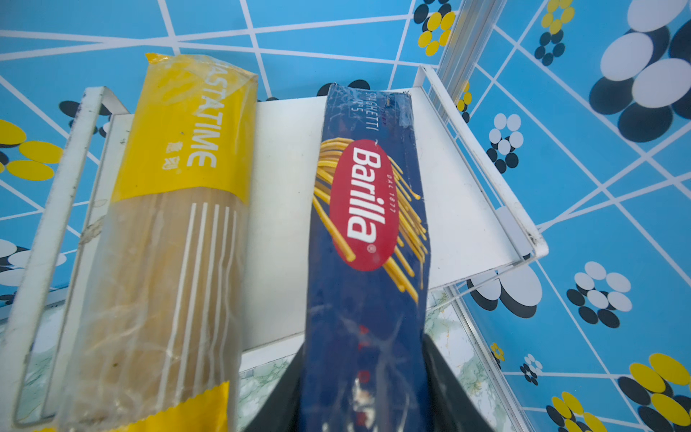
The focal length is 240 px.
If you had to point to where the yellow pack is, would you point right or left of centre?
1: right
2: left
2
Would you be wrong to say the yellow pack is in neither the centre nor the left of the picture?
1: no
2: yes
2
